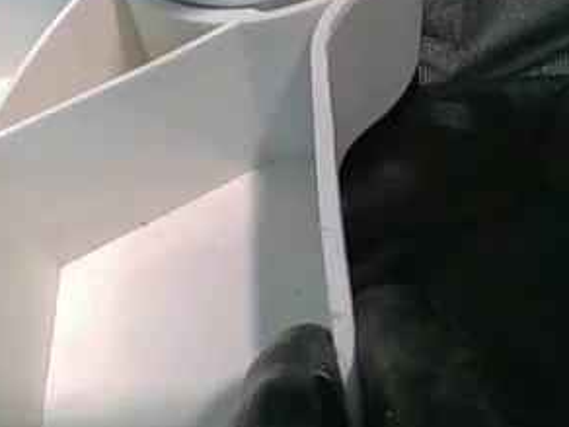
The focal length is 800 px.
<question>how about the spot at (24, 400), is it farther than 30 cm from the camera</question>
<answer>No</answer>
<question>Estimate the distance between the camera and the spot at (558, 12). (Unit: cm) Roughly is fine.</question>
<answer>Seen from the camera, the spot at (558, 12) lies at a depth of 16 cm.</answer>
<question>Is the spot at (379, 418) located more distant from the camera compared to the spot at (495, 307)?</question>
<answer>No</answer>
<question>How far off is the spot at (172, 75) from whoever took this picture? (Unit: cm) Roughly is fine.</question>
<answer>The distance from the camera to the spot at (172, 75) is 14 cm.</answer>
